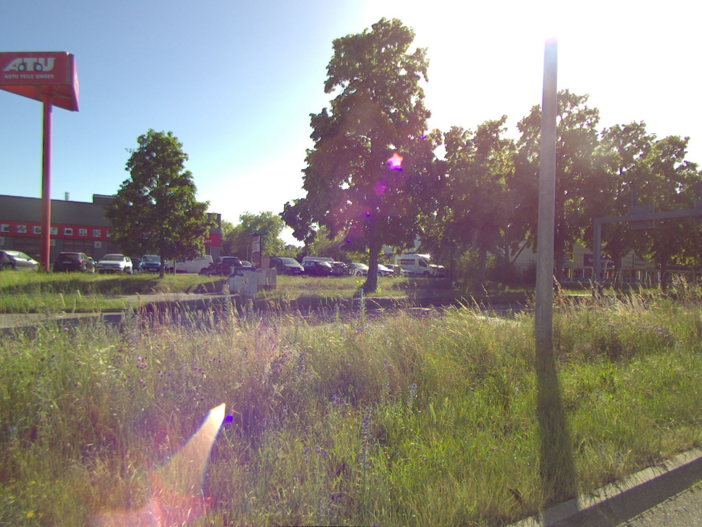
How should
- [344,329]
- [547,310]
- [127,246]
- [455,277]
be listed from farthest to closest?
[455,277] > [127,246] > [547,310] > [344,329]

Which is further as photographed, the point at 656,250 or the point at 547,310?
the point at 656,250

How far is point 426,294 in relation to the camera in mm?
24892

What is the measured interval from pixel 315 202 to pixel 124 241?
11865 mm

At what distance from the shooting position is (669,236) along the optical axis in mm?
46808

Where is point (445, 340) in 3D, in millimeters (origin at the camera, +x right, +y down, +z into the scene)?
(1225, 971, 5731)

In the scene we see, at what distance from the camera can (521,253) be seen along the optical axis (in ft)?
177

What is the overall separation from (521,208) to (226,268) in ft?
69.0

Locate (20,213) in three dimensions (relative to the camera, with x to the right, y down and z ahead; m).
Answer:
(-35.17, -5.13, 44.12)

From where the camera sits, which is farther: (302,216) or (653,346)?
(302,216)

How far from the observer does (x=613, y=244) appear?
43.9m

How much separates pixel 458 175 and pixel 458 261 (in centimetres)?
2089

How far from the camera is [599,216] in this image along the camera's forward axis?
111 ft

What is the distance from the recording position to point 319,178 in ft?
81.2

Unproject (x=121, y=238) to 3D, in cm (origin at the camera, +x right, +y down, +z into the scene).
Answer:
(-1440, -149, 2627)

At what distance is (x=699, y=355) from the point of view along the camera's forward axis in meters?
6.06

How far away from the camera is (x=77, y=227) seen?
4683 cm

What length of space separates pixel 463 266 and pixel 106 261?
3354cm

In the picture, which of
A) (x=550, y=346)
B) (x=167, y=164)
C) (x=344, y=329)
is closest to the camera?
(x=344, y=329)

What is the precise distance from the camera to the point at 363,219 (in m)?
26.9

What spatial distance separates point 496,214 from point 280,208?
1381cm

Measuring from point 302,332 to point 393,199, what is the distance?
2175cm
